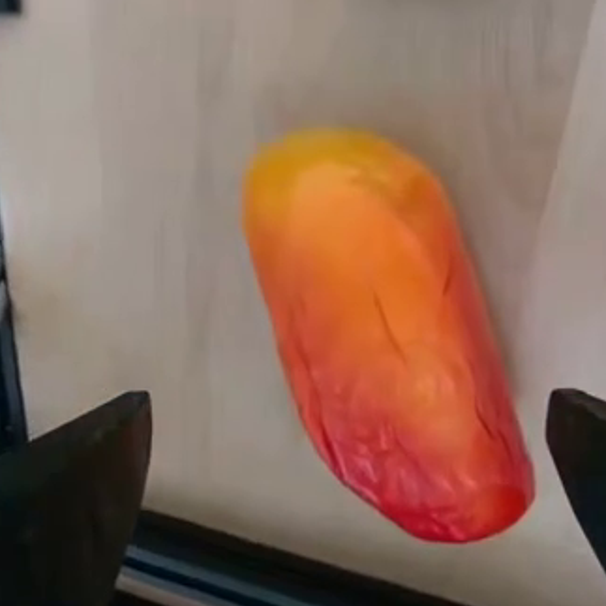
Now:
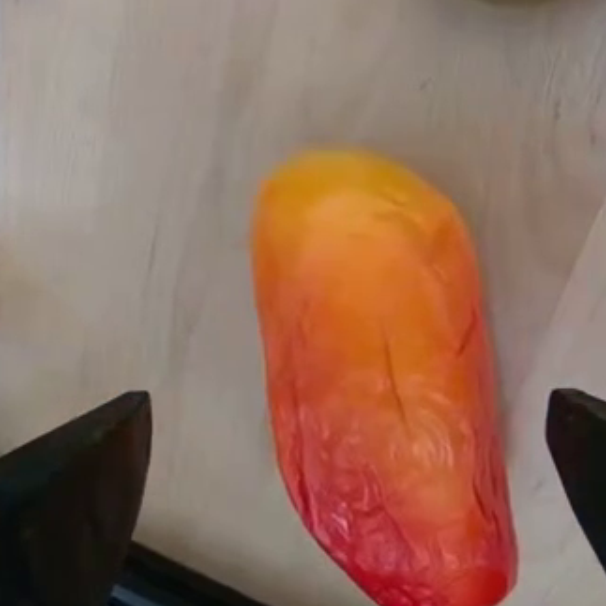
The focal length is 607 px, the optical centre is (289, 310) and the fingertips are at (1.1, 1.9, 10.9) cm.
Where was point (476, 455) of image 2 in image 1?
[475, 382]
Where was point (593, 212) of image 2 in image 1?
[556, 145]
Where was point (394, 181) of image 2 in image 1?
[364, 150]
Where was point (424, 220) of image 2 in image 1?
[395, 181]
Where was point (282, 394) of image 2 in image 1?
[293, 359]
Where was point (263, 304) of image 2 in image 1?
[264, 282]
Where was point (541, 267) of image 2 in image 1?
[514, 203]
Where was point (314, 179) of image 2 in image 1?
[291, 161]
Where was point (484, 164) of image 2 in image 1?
[448, 120]
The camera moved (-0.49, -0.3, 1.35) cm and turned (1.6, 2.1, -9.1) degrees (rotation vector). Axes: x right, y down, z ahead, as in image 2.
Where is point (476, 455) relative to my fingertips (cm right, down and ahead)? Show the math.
Match in image 1: (475, 382)
Lens distortion: small
Without the rotation = (475, 382) rotated by (-1.6, -2.1, 9.1) degrees = (437, 425)
Parallax in x = 437 - 476 = -39 px
Pixels from centre = 437 - 289 = 148 px
Depth = (focal length · move right - pixels from centre · move ahead) / parallax = (607 · (-0.49) - 148 · 1.35) / (-39) = (-297.43 - 199.8) / (-39) = -497.23 / (-39) = 12.7 cm
Right of the camera = (x - centre x) · depth / focal length = (476 - 289) · 12.7 / 607 = 3.9 cm
Down from the camera = (y - centre y) · depth / focal length = (455 - 310) · 12.7 / 607 = 3.0 cm
From the fingertips = (right, down, depth) - fingertips = (3.9, 3.0, 12.7) - (1.1, 1.9, 10.9) = (2.8, 1.1, 1.8) cm
Between the fingers? maybe
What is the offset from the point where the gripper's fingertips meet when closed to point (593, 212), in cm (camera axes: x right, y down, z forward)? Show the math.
Match in image 1: (556, 145)
Lens distortion: small
Without the rotation = (556, 145) rotated by (-1.6, -2.1, 9.1) degrees = (549, 207)
Parallax in x = 549 - 593 = -44 px
Pixels from centre = 549 - 289 = 260 px
Depth = (focal length · move right - pixels from centre · move ahead) / parallax = (607 · (-0.49) - 260 · 1.35) / (-44) = (-297.43 - 351) / (-44) = -648.43 / (-44) = 14.7 cm
Right of the camera = (x - centre x) · depth / focal length = (593 - 289) · 14.7 / 607 = 7.4 cm
Down from the camera = (y - centre y) · depth / focal length = (212 - 310) · 14.7 / 607 = -2.4 cm
From the fingertips = (right, down, depth) - fingertips = (7.4, -2.4, 14.7) - (1.1, 1.9, 10.9) = (6.3, -4.3, 3.8) cm
Between the fingers? no
